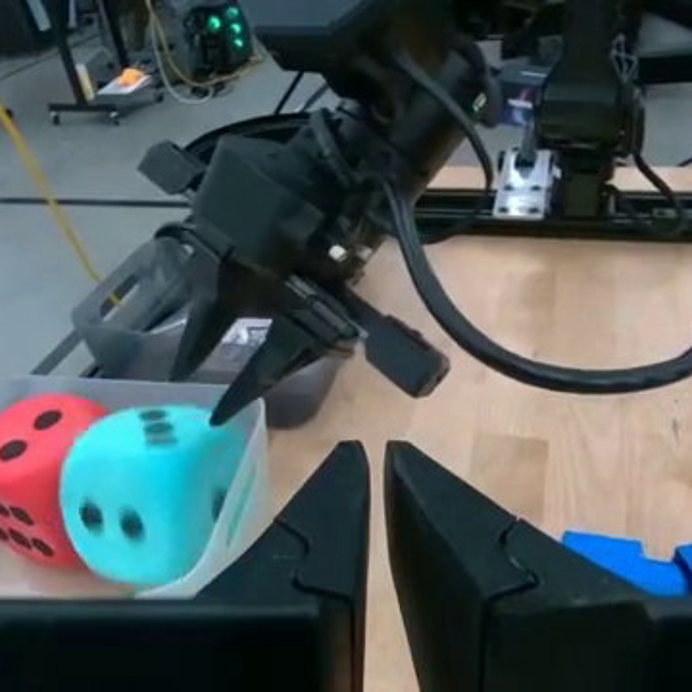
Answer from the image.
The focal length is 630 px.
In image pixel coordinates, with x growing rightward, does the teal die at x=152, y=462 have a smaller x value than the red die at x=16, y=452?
No.

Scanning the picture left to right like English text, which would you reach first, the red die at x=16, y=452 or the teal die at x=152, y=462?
The red die.

